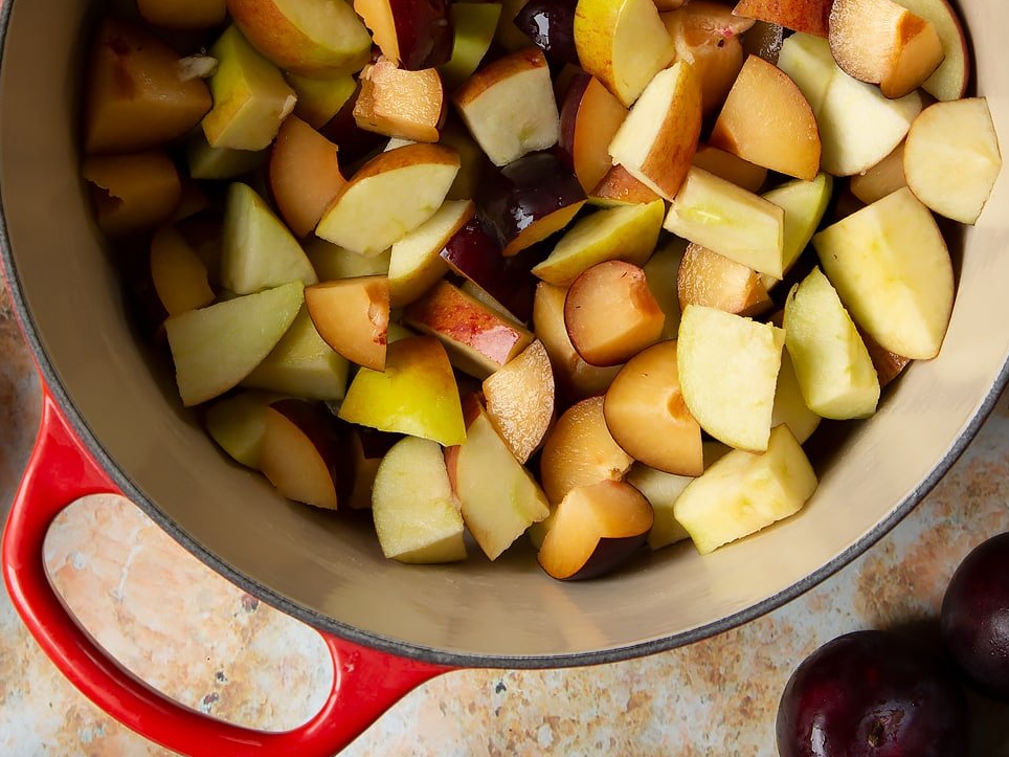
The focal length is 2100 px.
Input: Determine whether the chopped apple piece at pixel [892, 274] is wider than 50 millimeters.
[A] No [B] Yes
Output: [A] No
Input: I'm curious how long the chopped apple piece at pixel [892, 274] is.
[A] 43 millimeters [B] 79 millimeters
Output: [A] 43 millimeters
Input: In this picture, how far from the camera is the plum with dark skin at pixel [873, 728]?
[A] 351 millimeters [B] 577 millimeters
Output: [B] 577 millimeters
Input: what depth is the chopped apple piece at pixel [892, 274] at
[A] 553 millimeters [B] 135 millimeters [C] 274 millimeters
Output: [A] 553 millimeters
